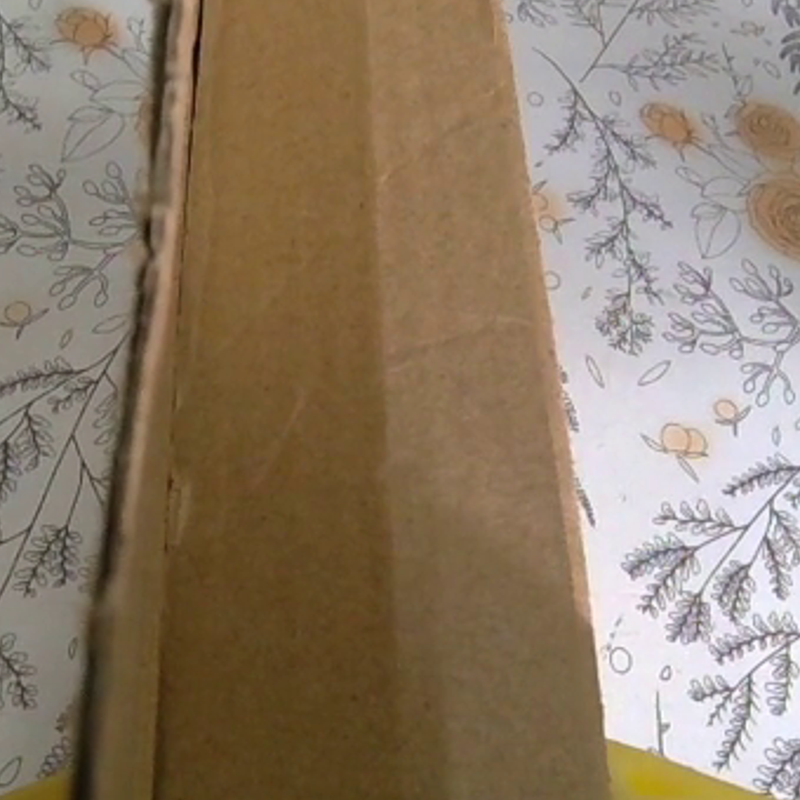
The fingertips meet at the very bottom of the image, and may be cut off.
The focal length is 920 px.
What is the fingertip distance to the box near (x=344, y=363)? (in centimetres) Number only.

4.4

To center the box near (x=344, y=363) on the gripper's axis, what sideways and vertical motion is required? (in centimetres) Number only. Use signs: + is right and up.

-0.2, 4.3

